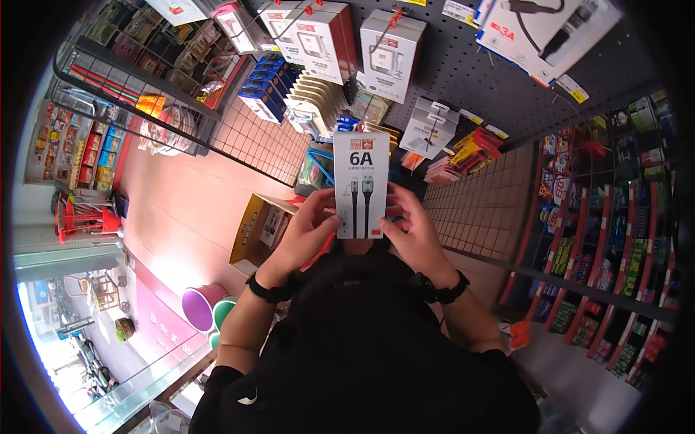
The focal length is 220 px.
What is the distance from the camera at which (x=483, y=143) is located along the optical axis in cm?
44.6

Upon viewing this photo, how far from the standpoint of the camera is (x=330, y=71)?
35.9cm

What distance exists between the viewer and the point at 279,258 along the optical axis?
322mm

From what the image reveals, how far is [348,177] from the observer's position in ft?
1.088

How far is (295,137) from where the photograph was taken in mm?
1067

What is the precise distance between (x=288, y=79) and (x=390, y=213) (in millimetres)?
480

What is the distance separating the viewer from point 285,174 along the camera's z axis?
1157 mm

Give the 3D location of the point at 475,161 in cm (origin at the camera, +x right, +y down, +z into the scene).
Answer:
(33.4, -15.3, 51.9)

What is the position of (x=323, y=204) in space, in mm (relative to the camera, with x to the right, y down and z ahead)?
(-49, -23, 389)

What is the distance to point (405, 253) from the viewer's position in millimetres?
331

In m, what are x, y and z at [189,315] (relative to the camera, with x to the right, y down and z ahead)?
(-1.142, 0.686, 1.146)

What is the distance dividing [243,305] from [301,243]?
0.523ft

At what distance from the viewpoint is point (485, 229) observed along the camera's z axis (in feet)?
1.634

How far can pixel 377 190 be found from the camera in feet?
1.121

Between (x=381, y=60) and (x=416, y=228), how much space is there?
10.73 inches
